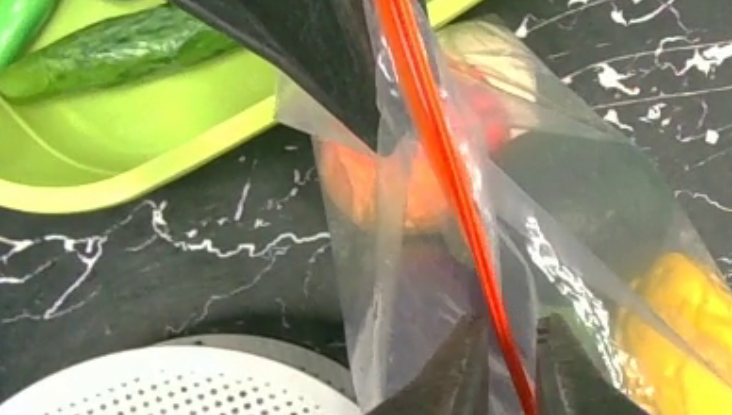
What's the range from the camera to the spot at (648,8)?
(1) 671 mm
(2) 206 mm
(3) 372 mm
(3) 372 mm

What is the depth value of the zipper located at (423,93)?
(1) 72 mm
(2) 145 mm
(3) 294 mm
(2) 145 mm

Which is at less depth: the spot at (21,402) or the spot at (627,106)?
(1) the spot at (627,106)
(2) the spot at (21,402)
(2) the spot at (21,402)

